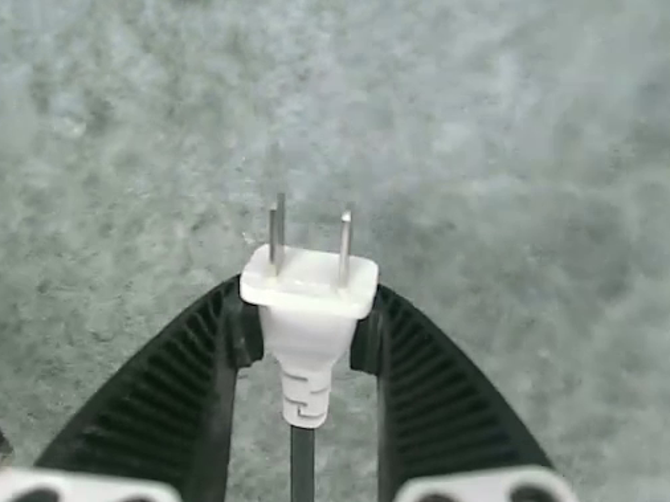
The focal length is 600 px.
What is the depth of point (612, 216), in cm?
18.6
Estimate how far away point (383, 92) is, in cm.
16.5
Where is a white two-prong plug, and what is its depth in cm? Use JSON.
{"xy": [313, 294], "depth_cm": 12.2}
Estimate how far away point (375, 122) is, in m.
0.168
